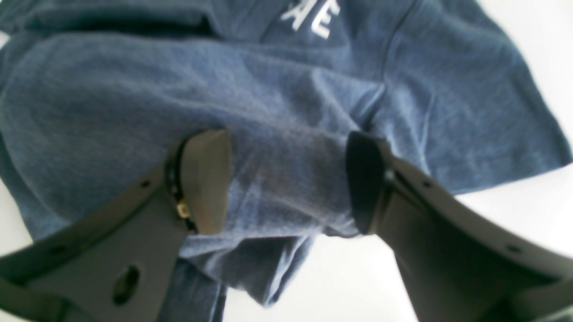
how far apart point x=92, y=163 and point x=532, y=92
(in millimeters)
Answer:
~300 mm.
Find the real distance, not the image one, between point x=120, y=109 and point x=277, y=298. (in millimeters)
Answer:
~133 mm.
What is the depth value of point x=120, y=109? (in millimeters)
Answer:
~112 mm.
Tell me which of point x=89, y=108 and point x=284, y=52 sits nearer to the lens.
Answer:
Point x=89, y=108.
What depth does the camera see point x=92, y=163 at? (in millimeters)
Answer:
~112 mm.
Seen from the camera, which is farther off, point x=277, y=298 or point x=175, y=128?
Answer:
Point x=277, y=298.
